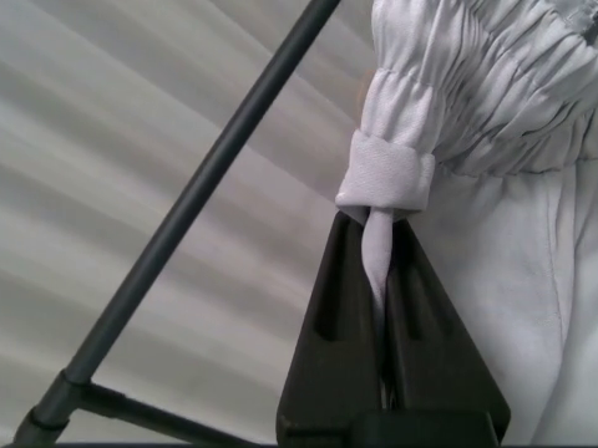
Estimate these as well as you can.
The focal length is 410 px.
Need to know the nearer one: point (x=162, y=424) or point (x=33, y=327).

point (x=162, y=424)

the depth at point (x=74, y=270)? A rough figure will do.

930 millimetres

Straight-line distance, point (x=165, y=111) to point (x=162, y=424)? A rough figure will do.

711 millimetres

